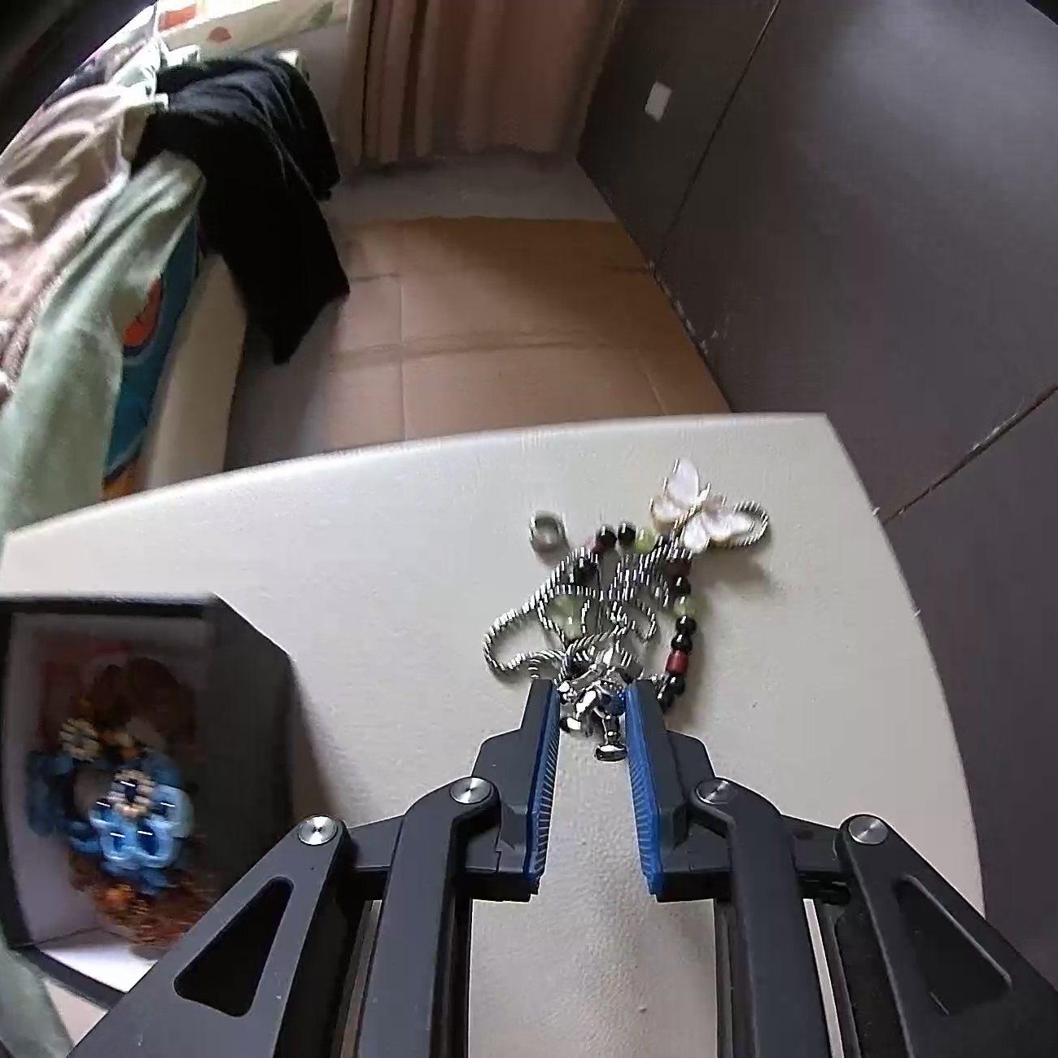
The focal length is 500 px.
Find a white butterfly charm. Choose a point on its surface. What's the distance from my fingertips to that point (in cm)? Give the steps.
Where the fingertips would meet: pixel (588, 696), depth ~ 13.1 cm
White butterfly charm: pixel (687, 509), depth ~ 19.4 cm
Ahead = object depth - fingertip depth = 19.4 - 13.1 = 6.3 cm
Right of the fingertips ~ 3.9 cm
Down from the fingertips ~ -5.7 cm
Distance = sqrt(ahead**2 + right**2 + down**2) = sqrt(6.3**2 + 3.9**2 + (-5.7)**2) = 9.3 cm
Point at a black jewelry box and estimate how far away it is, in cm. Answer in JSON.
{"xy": [234, 670], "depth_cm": 9.7}
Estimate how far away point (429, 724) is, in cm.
14.7
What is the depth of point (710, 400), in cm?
85.6
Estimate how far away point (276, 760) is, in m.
0.119
